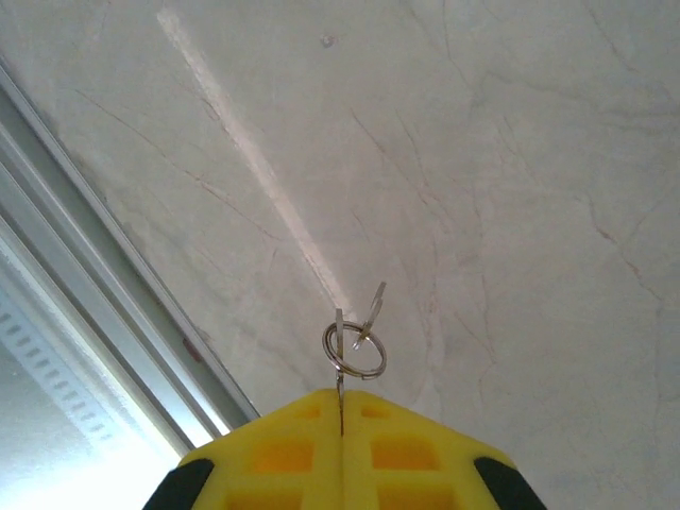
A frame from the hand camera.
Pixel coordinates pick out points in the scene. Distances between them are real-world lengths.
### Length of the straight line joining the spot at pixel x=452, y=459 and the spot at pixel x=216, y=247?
206 millimeters

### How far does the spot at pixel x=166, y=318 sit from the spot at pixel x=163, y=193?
85 millimeters

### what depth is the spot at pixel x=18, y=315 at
301 millimeters

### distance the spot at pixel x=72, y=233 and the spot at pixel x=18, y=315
94 millimeters

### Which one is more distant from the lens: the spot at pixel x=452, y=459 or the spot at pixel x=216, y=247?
the spot at pixel x=216, y=247

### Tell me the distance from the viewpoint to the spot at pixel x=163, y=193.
240 millimeters

